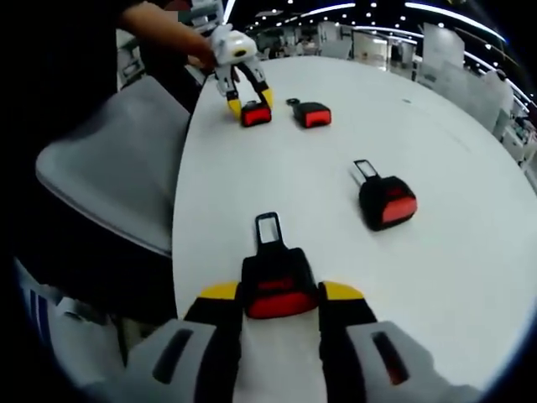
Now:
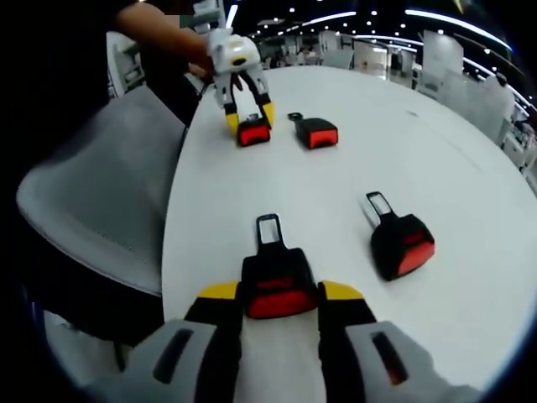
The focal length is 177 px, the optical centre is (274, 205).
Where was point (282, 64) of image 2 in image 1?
[281, 54]
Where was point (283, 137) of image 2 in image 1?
[281, 119]
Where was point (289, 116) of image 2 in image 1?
[288, 101]
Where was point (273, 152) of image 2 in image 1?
[272, 132]
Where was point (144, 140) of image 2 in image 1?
[153, 124]
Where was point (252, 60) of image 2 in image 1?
[250, 53]
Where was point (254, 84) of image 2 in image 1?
[252, 73]
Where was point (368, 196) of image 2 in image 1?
[356, 162]
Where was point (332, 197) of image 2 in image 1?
[325, 165]
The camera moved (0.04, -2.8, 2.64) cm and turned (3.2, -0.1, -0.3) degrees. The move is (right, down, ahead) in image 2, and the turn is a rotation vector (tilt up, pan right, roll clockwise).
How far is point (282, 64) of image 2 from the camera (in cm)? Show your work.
Same point in image 1: (281, 54)
Lens distortion: too large to triangulate
Estimated depth ~ 423.2 cm
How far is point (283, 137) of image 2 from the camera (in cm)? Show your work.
Same point in image 1: (281, 119)
Lens distortion: too large to triangulate
Estimated depth ~ 28.4 cm
